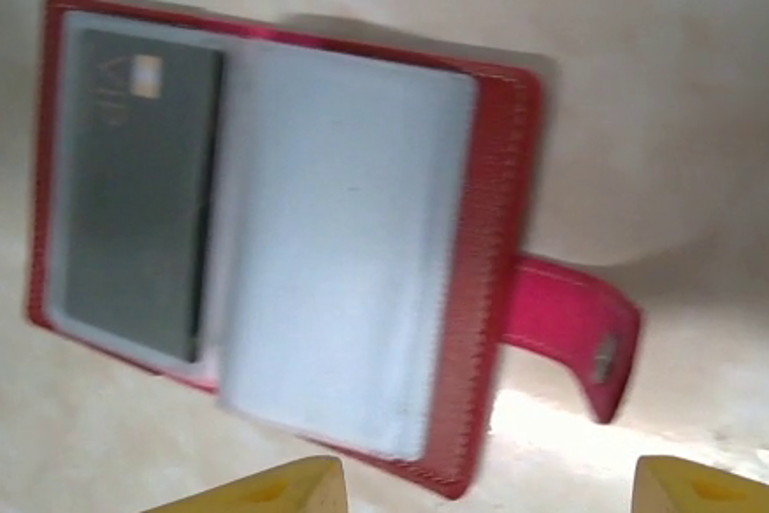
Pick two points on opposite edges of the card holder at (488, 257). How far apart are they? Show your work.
Physical span: about 10.1 cm
Opposite edges: (293, 433), (363, 44)
Apparent span = sqrt((363 - 293)^2 + (433 - 44)^2) = 395 px
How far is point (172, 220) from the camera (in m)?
0.187
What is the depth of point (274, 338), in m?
0.182
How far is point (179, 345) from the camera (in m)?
0.191
